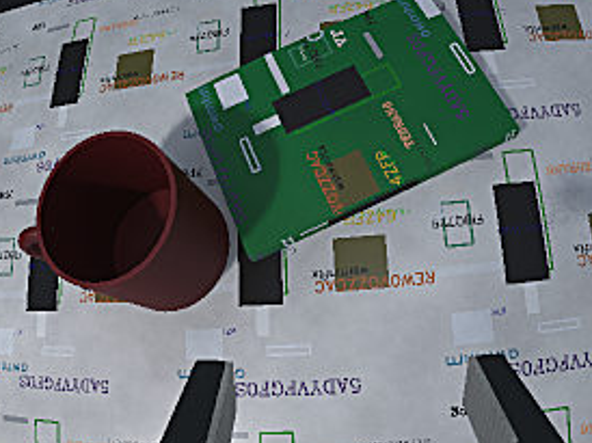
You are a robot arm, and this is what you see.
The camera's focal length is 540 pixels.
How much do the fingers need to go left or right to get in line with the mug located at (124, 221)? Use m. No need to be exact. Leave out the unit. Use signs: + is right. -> -0.14
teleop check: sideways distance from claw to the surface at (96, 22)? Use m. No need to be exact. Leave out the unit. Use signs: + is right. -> -0.20
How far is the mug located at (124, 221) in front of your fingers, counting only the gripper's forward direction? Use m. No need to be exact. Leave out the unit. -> 0.24
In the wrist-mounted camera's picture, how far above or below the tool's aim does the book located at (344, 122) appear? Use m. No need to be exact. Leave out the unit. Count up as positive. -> +0.03
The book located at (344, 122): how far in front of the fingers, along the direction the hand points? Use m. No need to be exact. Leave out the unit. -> 0.25
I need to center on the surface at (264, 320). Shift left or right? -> left
